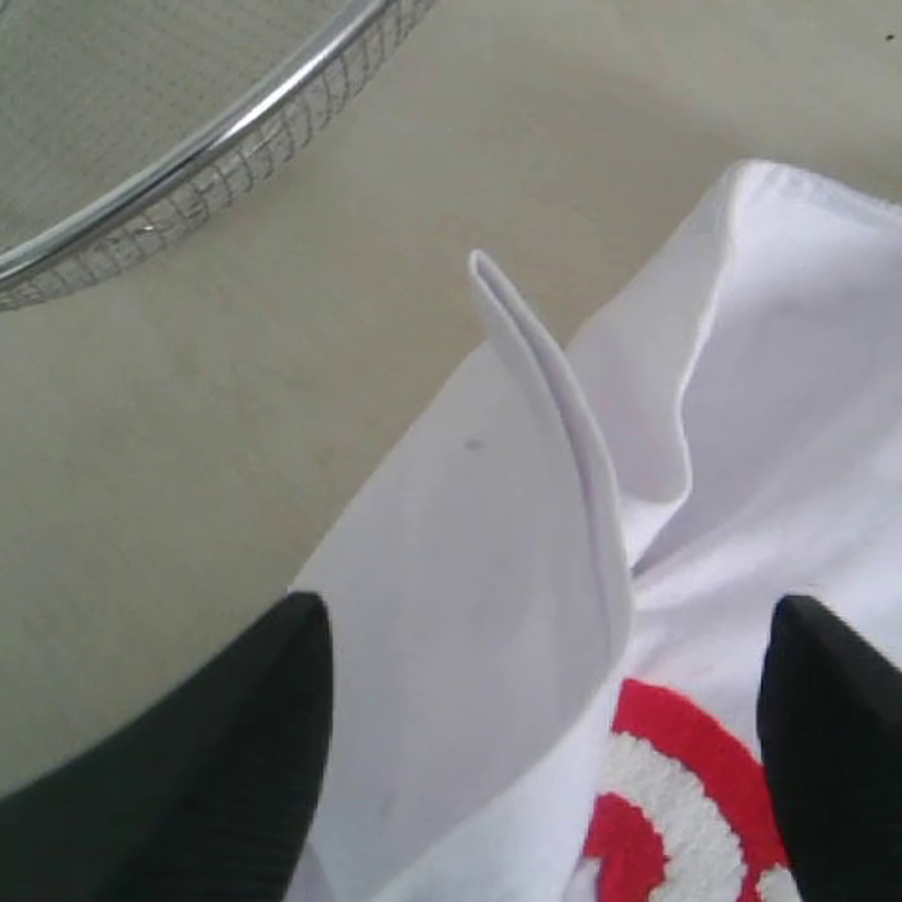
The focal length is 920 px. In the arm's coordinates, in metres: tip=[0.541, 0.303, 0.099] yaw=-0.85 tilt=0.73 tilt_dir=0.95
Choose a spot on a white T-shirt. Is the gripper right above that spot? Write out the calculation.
White T-shirt: pixel (855, 403)
Spot straight below the gripper: (618, 694)
Offset right in the image ≈ 0.053 m
Offset up in the image ≈ 0.061 m
Image right, in the arm's axes = (cos(yaw), sin(yaw)) = (cos(-0.85), sin(-0.85)) = (0.660, -0.751)
Image up, in the arm's axes = (-sin(yaw), cos(yaw)) = (0.751, 0.660)
Move = offset right * image right + offset up * image up = 0.053 * (0.660, -0.751) + 0.061 * (0.751, 0.660) = (0.081, 0.000) m
New position = tip + move = (0.541, 0.303) + (0.081, 0.000) = (0.622, 0.303) m
Distance to move = sqrt(0.081^2 + 0.000^2) = 0.081 m
Lined up (within 0.02 m)? 0.081 >= 0.02, so no
